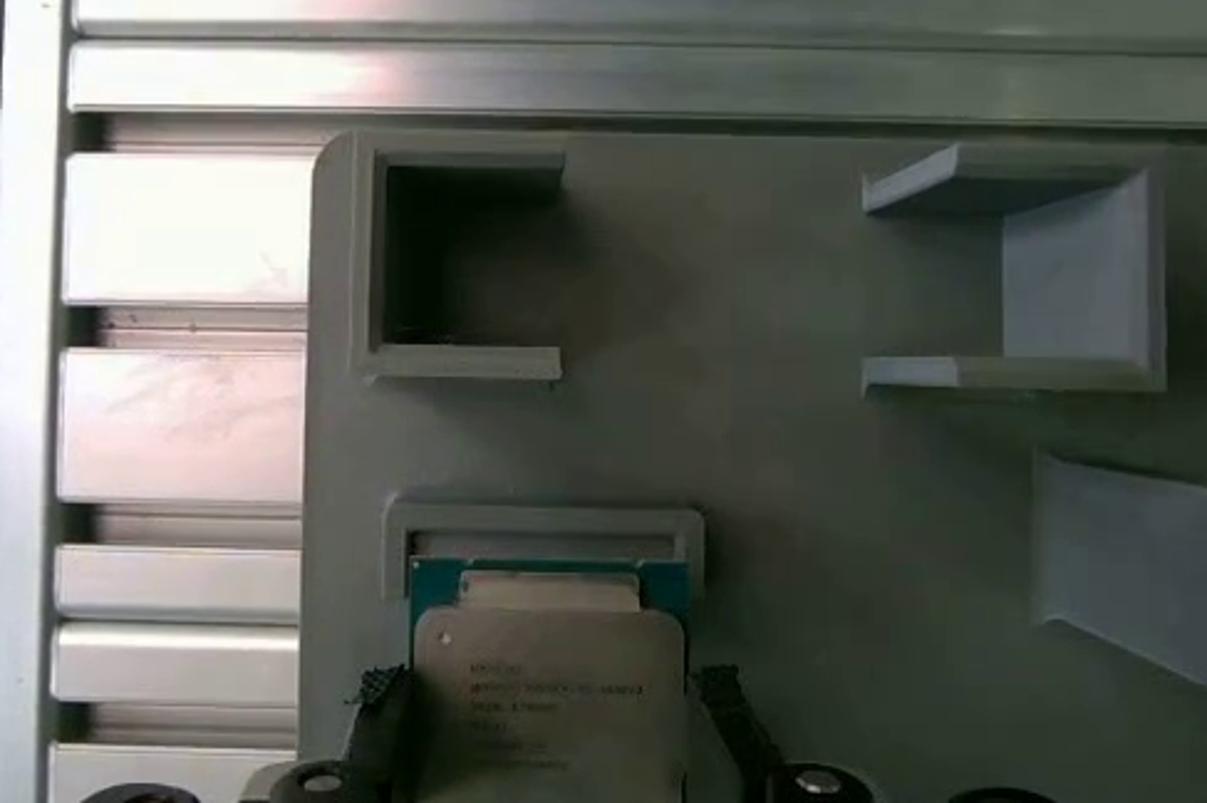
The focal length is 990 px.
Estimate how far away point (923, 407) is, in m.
0.189
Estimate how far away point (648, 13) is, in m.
0.200
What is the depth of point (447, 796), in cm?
15.1
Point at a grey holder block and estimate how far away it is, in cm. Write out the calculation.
Pixel: (1079, 221)
Opposite edges: (1013, 149), (1013, 387)
Size in the image = 387 - 149 = 238 px
Real size: about 3.7 cm
Depth = focal length * real size / size in the image = 990 * 3.7 / 238 = 15.4 cm
